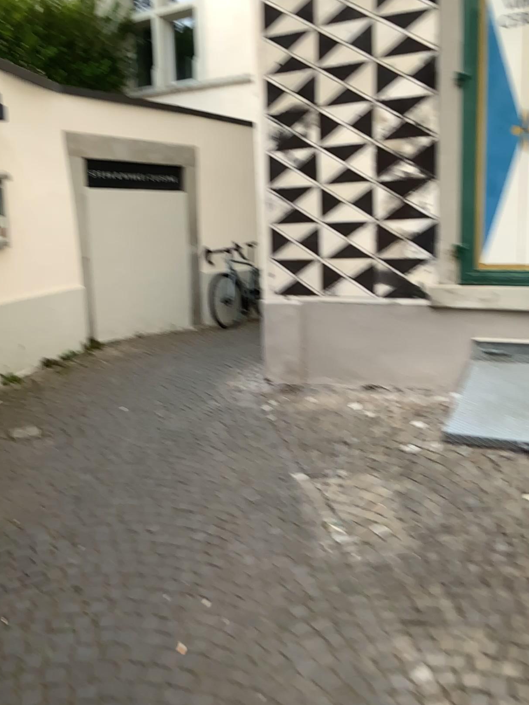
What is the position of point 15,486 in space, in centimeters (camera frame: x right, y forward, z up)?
(-128, 359, -69)

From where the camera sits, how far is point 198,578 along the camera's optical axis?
2.79 metres

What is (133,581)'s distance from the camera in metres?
2.74

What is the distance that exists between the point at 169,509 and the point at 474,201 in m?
2.72

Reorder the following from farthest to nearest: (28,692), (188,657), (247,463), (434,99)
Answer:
(434,99)
(247,463)
(188,657)
(28,692)

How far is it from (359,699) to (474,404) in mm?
2346

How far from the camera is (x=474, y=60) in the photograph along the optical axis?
4313 millimetres

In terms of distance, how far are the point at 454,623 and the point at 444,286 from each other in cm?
263

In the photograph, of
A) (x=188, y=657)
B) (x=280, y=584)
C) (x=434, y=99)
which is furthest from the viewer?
(x=434, y=99)

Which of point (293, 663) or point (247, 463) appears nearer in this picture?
point (293, 663)

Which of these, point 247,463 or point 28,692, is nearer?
point 28,692

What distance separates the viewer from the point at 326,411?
4769mm

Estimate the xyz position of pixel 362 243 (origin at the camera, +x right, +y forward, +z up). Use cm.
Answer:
(69, 491, 76)

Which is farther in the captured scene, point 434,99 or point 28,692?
point 434,99

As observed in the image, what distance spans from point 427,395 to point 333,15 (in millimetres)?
2706

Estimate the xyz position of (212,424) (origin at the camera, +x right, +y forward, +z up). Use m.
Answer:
(-0.34, 4.58, -0.47)

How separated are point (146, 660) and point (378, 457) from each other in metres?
2.00

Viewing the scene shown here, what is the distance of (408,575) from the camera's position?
283cm

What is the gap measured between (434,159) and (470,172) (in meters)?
0.25

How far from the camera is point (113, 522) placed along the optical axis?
10.6 ft

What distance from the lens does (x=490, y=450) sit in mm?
3834

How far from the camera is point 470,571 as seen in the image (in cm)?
281

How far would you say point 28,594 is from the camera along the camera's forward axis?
8.63 ft
